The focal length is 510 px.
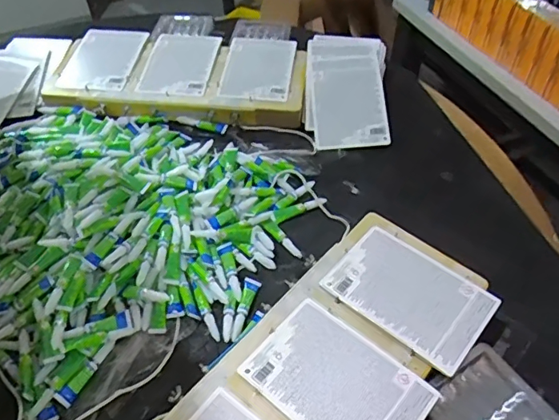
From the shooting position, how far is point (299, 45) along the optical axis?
0.896 meters

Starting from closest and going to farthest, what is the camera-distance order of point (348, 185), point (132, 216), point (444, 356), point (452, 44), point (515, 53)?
point (444, 356), point (132, 216), point (348, 185), point (515, 53), point (452, 44)

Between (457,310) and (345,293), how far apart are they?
0.123m

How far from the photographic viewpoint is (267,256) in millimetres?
643

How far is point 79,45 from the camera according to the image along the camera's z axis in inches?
35.76

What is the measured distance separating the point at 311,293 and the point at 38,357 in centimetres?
30.4

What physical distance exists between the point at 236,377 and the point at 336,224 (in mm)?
271

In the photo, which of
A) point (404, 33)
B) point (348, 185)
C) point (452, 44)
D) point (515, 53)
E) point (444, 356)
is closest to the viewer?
point (444, 356)

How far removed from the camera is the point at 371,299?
0.569 m

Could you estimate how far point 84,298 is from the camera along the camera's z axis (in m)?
0.587

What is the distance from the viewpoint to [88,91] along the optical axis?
2.727ft

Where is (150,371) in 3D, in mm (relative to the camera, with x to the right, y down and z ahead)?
(-143, 178, 559)

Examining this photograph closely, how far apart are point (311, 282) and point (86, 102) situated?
499mm

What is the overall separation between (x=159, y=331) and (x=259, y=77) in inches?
18.21

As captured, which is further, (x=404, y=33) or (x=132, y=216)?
(x=404, y=33)

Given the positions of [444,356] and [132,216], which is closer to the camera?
[444,356]

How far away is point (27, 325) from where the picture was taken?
0.566m

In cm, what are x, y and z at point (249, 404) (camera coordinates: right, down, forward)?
(-2.9, 18.8, 48.9)

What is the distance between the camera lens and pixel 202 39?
0.913 meters

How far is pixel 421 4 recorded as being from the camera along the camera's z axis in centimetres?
102.9

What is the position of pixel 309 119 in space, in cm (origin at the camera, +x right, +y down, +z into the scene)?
(4.8, -14.3, 80.2)

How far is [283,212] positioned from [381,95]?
27.0cm
